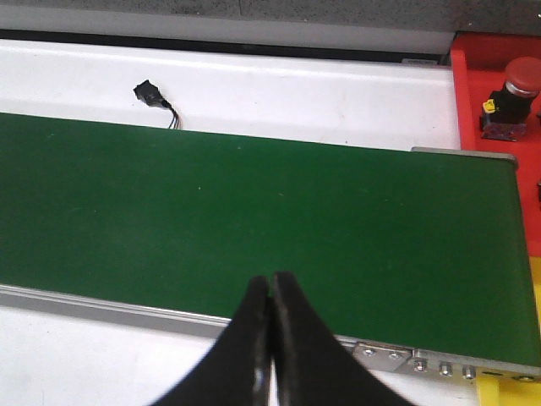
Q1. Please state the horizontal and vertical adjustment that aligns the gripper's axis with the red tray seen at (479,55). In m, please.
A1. The gripper should go 0.220 m right and 0.053 m up.

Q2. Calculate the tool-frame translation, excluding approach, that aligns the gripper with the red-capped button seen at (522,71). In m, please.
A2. Shift 0.212 m right and 0.044 m up.

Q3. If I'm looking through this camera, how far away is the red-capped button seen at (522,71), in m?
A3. That's 0.349 m.

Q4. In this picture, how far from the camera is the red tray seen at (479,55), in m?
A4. It's about 0.437 m away.

